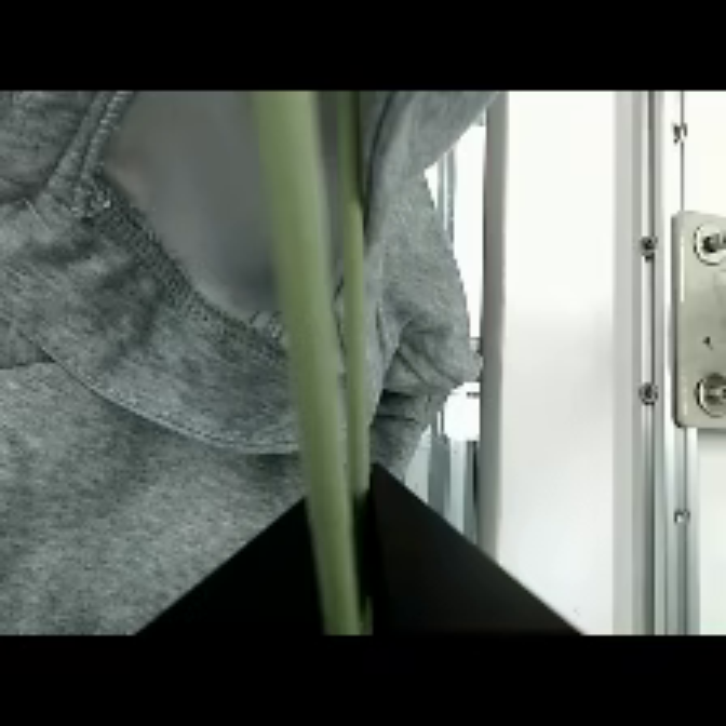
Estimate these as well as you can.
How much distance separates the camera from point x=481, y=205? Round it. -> Approximately 33 cm.
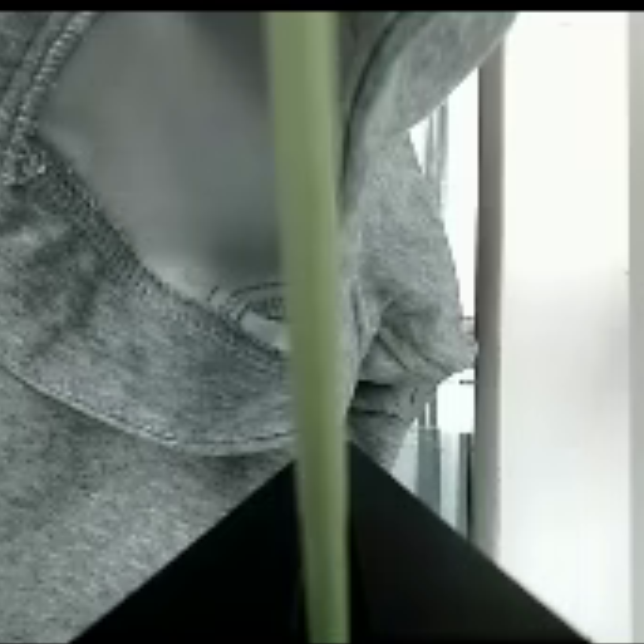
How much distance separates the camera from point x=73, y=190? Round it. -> Approximately 23 cm.
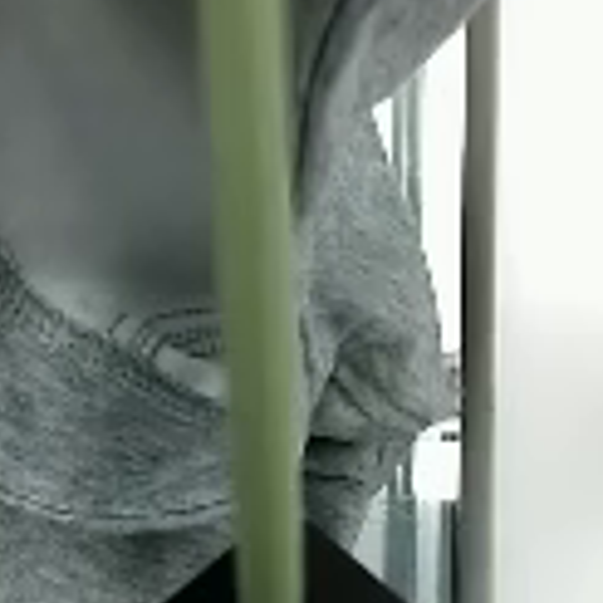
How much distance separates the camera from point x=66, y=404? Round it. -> Approximately 24 cm.
